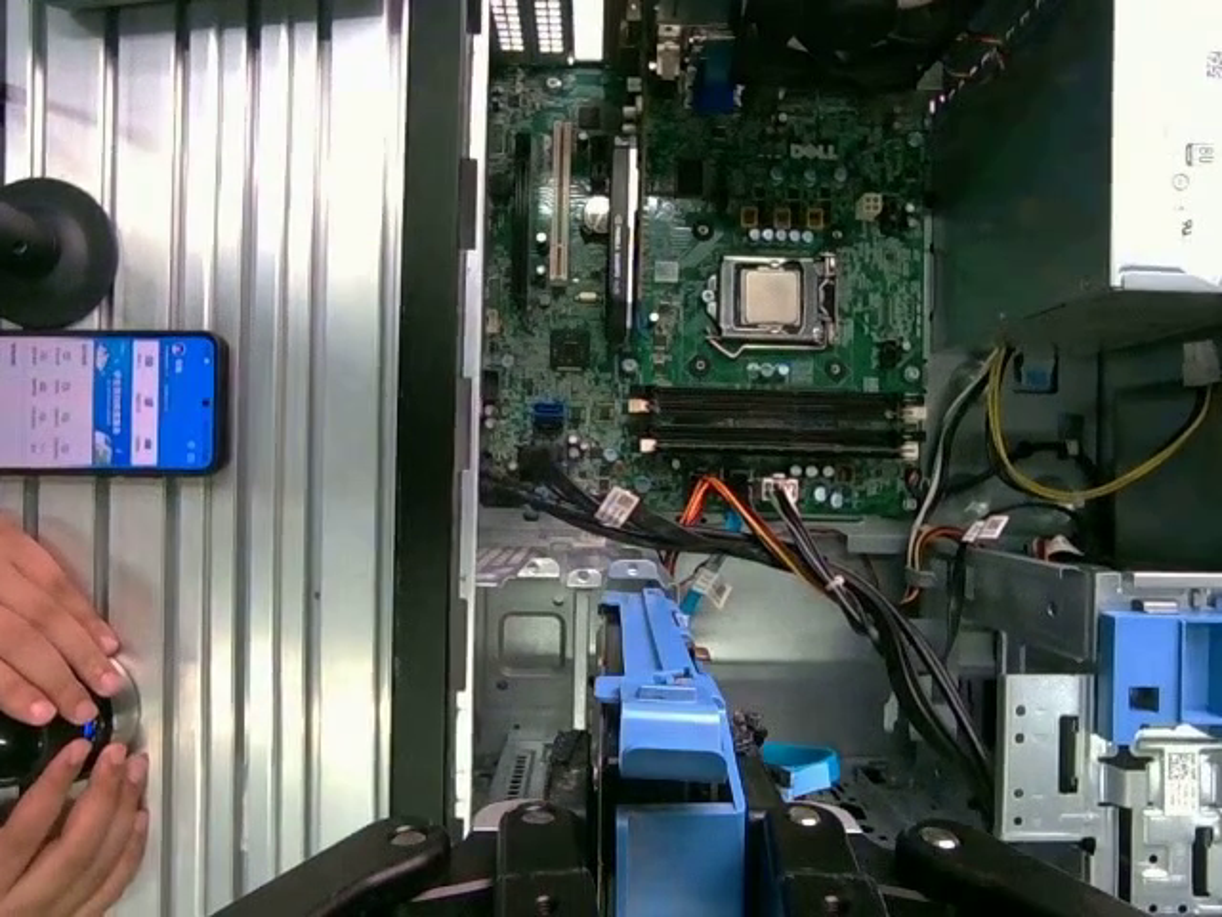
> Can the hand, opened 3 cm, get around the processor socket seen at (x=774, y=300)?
No
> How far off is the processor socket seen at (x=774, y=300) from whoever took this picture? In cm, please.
41.1
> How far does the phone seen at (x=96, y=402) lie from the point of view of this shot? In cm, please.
40.8
